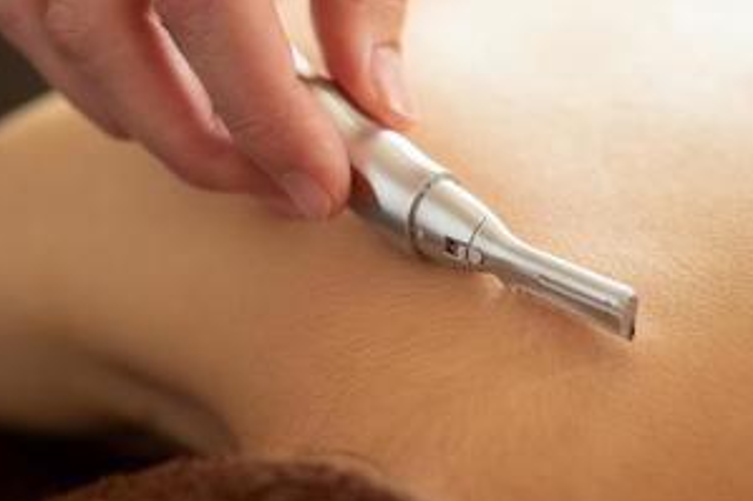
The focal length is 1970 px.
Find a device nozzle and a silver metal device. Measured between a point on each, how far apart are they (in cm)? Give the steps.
Device nozzle: at (557, 280), depth ~ 34.0 cm
Silver metal device: at (457, 217), depth ~ 35.0 cm
Gap across the image ~ 2.1 cm
Depth gap = 35.0 - 34.0 = 1.0 cm
Straight-line distance = sqrt(gap across the image**2 + depth gap**2) = sqrt(2.1**2 + 1.0**2) = 2.3 cm
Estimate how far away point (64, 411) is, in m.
0.436
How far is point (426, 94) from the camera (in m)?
0.402
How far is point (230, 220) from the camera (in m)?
0.390
